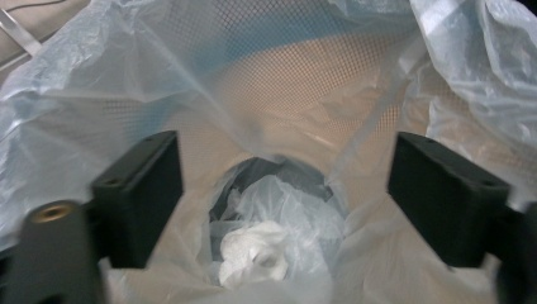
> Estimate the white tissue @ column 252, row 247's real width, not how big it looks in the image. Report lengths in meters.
0.068
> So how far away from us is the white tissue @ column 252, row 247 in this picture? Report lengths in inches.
12.0
